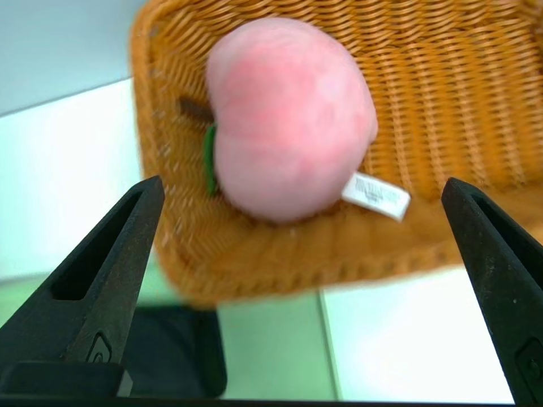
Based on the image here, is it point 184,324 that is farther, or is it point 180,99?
point 184,324

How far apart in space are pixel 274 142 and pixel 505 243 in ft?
0.414

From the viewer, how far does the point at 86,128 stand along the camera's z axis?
1.119ft

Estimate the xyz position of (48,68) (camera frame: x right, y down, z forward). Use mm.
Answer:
(-185, -112, 301)

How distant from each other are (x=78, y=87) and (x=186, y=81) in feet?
0.471

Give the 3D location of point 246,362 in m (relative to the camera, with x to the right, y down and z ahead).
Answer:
(-0.020, 0.125, 0.286)

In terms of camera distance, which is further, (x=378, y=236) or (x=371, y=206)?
(x=371, y=206)

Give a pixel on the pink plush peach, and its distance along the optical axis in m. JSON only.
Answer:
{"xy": [290, 118], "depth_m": 0.195}

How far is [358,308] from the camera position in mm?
274

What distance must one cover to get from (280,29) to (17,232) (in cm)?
31.0

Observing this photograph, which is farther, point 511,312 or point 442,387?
point 442,387

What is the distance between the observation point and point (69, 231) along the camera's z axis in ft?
1.096

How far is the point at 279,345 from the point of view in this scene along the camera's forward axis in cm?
28.2

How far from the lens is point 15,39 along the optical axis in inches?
10.28

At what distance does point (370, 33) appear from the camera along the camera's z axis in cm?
26.5

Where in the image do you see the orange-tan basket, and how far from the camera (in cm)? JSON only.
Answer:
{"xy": [470, 102], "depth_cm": 25.8}

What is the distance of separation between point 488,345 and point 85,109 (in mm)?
387

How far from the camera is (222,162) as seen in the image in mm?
215

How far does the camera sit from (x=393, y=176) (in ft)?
0.866
